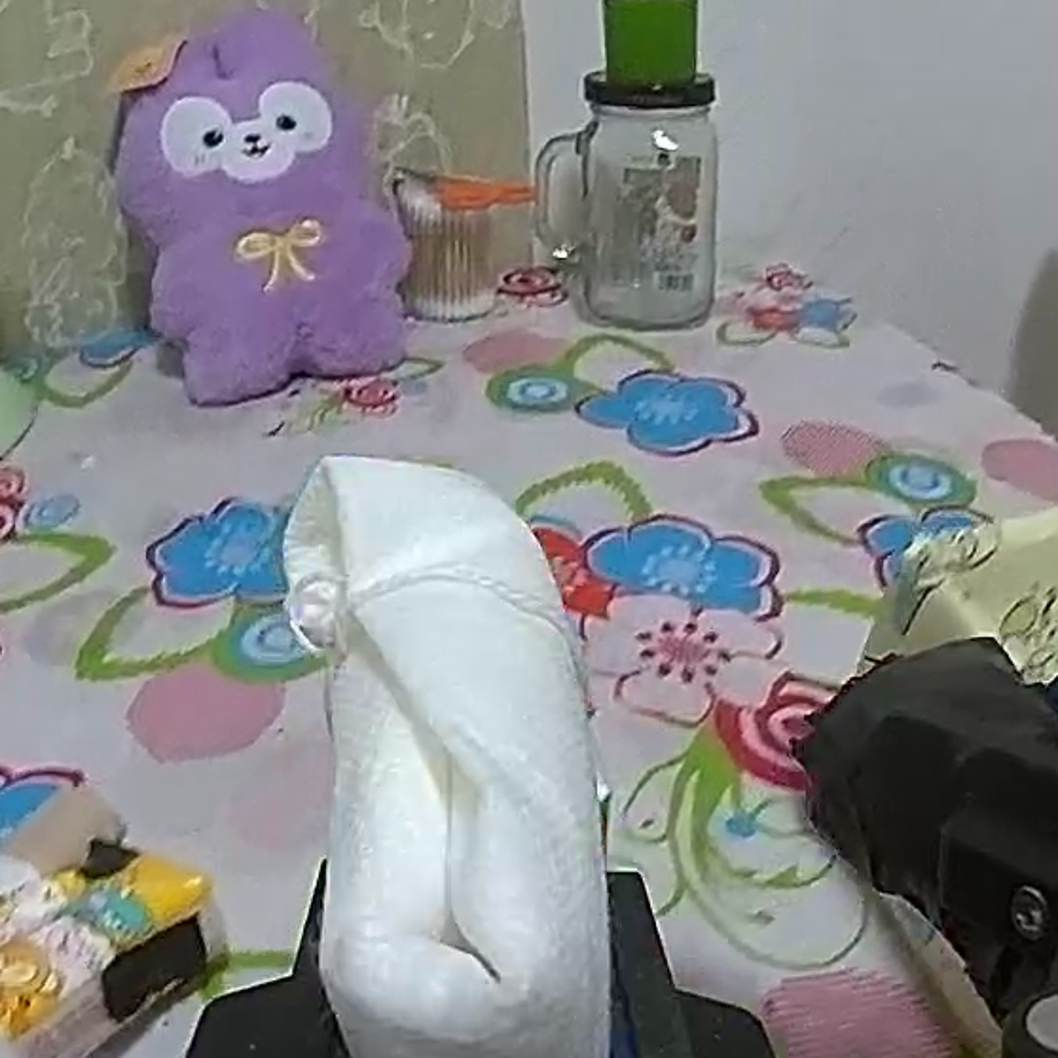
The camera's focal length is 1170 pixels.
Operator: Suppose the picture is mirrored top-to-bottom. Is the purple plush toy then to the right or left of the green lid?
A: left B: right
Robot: A
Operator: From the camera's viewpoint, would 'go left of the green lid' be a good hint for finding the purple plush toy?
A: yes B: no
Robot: A
